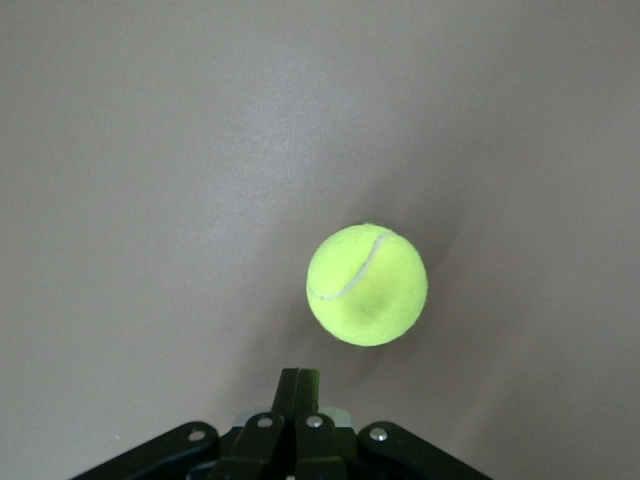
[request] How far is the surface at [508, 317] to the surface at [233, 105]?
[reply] 8.7 inches.
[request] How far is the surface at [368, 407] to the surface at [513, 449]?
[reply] 4.0 inches.
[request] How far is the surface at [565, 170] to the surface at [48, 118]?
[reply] 12.7 inches.
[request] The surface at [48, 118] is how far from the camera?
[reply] 9.3 inches.
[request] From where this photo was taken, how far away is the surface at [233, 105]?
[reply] 9.3 inches.
